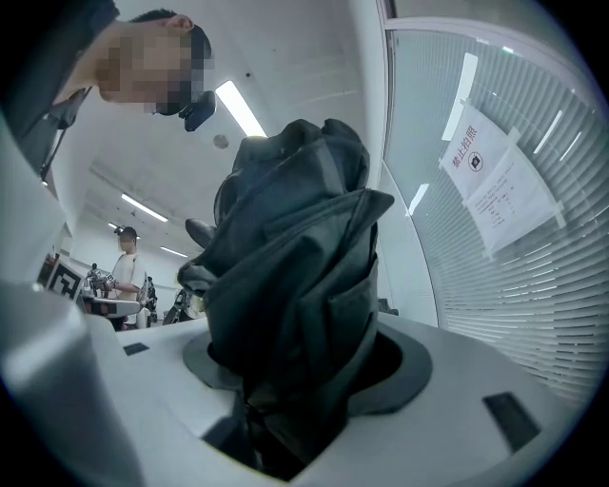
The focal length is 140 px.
The image puts the surface at (393, 212) at a depth of 1.29 m.
From the look of it, the surface at (210, 206) is 3.51 m from the camera.
Comparing the surface at (188, 178) and the surface at (391, 236), the more distant object is the surface at (188, 178).
Of the surface at (225, 136) and the surface at (187, 182), nearest the camera position is the surface at (225, 136).
In camera coordinates, the surface at (404, 184) has a depth of 0.91 m.
The straight-line distance between the surface at (391, 236) and the surface at (210, 206) is 4.23 m.
